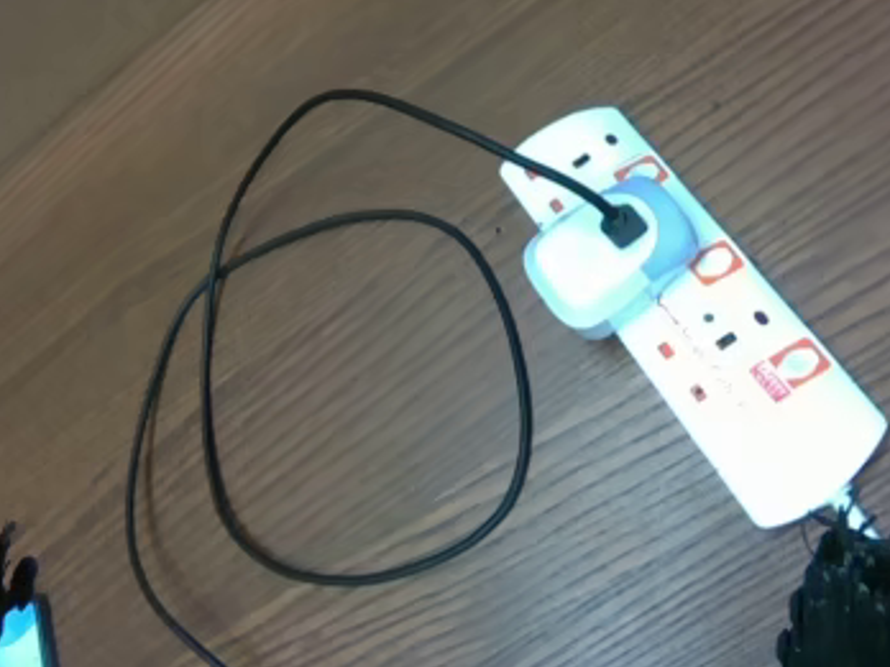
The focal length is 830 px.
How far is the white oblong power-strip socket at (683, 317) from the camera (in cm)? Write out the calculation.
Real size ≈ 6.5 cm
Opposite edges: (632, 356), (753, 265)
Apparent size = √((753 - 632)² + (356 - 265)²) = 151 px
Distance from the camera = focal length · real size / apparent size = 830 · 6.5 / 151 = 35.7 cm
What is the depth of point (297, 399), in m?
0.453
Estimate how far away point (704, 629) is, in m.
0.342
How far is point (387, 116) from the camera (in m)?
0.484
